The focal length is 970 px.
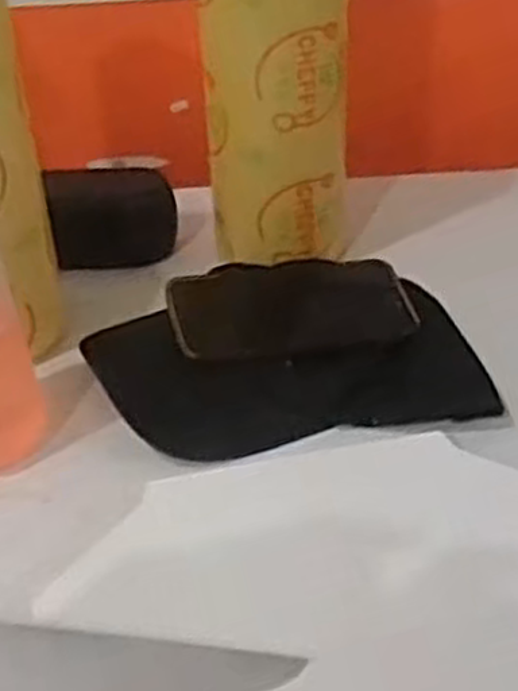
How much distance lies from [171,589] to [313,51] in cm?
35.4

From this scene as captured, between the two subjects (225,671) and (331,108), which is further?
(331,108)

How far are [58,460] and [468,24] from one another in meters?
0.564

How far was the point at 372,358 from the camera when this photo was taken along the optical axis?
1.949 feet

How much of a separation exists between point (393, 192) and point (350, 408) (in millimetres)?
287

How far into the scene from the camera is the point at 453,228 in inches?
29.70

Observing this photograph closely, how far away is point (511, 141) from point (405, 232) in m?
0.250

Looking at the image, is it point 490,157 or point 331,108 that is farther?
point 490,157

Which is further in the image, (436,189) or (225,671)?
(436,189)

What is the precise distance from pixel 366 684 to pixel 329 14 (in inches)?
16.16

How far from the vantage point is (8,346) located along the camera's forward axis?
21.85 inches

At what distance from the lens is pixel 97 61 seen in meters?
0.814

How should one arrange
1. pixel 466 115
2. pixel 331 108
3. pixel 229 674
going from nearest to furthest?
1. pixel 229 674
2. pixel 331 108
3. pixel 466 115

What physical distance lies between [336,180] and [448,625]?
0.348 metres

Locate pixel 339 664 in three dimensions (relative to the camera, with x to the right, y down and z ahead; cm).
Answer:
(3.6, 14.0, 43.5)

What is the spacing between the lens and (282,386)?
0.589 meters

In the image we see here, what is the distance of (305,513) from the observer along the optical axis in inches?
20.12

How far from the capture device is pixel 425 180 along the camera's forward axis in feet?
2.691

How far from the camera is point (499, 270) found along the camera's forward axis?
0.708 m

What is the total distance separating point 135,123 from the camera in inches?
33.98

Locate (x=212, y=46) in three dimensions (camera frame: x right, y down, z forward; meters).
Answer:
(-0.031, -0.200, 0.635)

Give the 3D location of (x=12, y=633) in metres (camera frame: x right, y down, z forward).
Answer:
(-0.117, 0.136, 0.470)

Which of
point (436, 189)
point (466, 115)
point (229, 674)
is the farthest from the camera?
point (466, 115)
